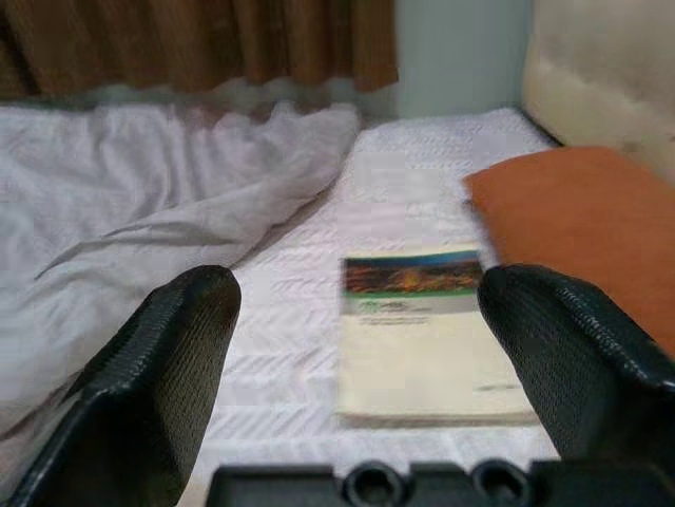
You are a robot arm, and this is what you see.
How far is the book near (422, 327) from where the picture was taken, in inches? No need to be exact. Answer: ~20 inches
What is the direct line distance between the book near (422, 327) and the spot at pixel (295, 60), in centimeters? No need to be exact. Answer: ~76 centimeters
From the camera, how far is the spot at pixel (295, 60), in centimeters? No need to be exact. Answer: ~100 centimeters
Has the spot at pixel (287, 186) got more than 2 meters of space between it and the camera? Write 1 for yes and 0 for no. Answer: 0
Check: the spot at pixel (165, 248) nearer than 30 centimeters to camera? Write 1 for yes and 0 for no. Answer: 0
